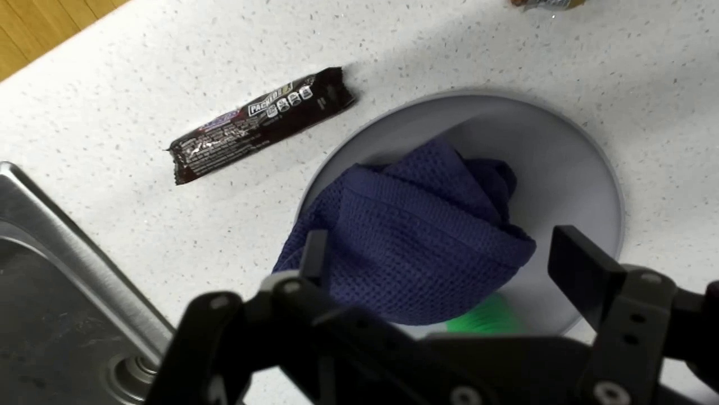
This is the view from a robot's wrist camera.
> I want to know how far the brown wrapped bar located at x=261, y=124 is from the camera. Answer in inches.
10.6 in.
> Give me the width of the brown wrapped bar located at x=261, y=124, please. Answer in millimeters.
32 mm.
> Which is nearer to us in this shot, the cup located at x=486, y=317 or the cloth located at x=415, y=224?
The cloth.
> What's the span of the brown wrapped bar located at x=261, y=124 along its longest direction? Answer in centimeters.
13.1 cm.
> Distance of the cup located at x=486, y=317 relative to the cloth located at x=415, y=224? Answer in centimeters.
14.0 cm.
